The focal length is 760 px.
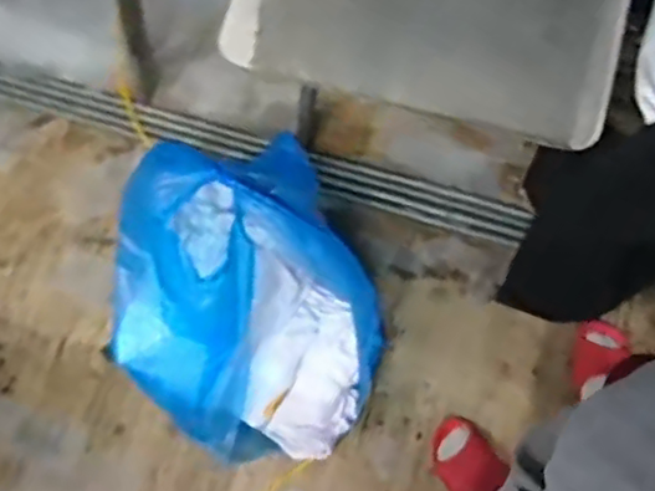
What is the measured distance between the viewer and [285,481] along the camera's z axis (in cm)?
145.8

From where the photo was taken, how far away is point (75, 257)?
159.8 centimetres

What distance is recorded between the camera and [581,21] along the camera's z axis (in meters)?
0.78

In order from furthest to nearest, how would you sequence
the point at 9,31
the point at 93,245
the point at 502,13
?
1. the point at 9,31
2. the point at 93,245
3. the point at 502,13

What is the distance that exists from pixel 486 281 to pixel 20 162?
3.317 ft

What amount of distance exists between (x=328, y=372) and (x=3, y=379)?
63.4 centimetres

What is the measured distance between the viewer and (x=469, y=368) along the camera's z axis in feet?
4.87

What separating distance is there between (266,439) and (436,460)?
1.087ft

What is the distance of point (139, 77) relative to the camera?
1627 mm

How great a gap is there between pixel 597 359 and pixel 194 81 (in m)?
1.00

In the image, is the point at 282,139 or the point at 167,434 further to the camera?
the point at 167,434

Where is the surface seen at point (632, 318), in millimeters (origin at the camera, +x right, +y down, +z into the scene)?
(591, 142, 1437)

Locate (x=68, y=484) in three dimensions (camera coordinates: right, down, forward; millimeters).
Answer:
(-502, 465, 1502)

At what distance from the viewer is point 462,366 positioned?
4.876 feet

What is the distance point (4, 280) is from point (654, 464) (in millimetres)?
1484

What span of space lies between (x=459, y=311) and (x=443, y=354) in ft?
0.31

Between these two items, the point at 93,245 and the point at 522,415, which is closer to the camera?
the point at 522,415

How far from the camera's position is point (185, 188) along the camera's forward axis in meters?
1.14

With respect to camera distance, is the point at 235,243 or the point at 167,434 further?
the point at 167,434

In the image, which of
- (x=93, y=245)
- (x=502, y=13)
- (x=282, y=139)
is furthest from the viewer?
(x=93, y=245)

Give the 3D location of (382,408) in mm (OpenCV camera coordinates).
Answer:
(109, 324, 1500)

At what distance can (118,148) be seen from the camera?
1.65 metres

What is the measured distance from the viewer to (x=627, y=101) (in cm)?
79.0
